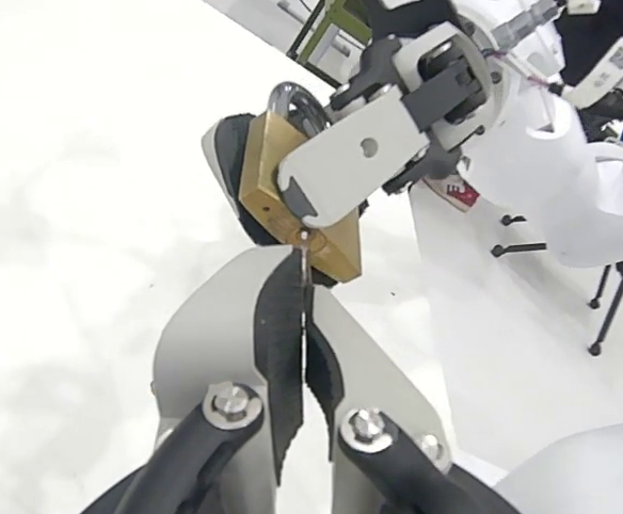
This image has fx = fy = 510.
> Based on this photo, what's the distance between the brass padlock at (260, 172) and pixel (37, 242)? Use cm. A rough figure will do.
22cm
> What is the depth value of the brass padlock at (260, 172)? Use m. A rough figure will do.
0.13m
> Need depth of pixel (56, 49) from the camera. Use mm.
433mm
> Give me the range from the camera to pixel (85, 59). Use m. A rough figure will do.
0.45m
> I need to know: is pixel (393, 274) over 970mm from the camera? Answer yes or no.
No
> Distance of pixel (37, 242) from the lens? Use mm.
301mm
